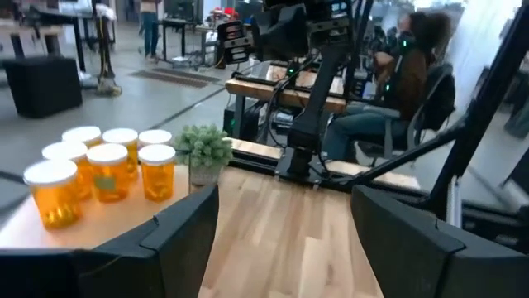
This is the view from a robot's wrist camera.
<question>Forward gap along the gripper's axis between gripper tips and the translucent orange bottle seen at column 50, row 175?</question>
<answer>15.5 centimeters</answer>
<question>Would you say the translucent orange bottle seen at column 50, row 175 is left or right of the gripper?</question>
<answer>left</answer>
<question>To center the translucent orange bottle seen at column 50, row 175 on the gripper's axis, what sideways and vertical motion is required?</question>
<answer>left: 23.6 centimeters / down: 6.3 centimeters</answer>
